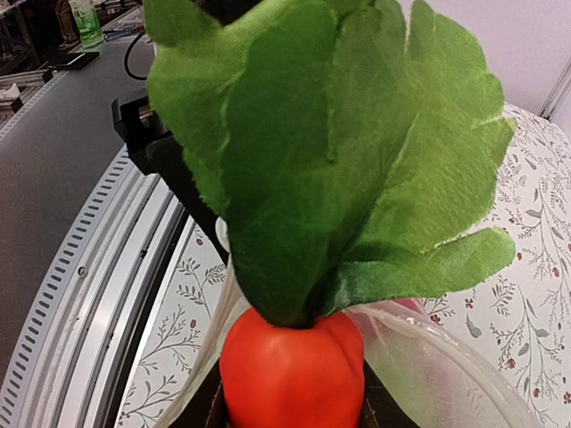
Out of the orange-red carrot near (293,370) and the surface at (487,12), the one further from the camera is the surface at (487,12).
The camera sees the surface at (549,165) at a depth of 430 mm.
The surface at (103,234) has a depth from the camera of 304 mm.
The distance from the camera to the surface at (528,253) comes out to 316 mm.
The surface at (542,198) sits 376 mm from the camera.
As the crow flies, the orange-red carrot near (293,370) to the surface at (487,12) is 742 mm.
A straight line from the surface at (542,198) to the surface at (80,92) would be 869 mm long.
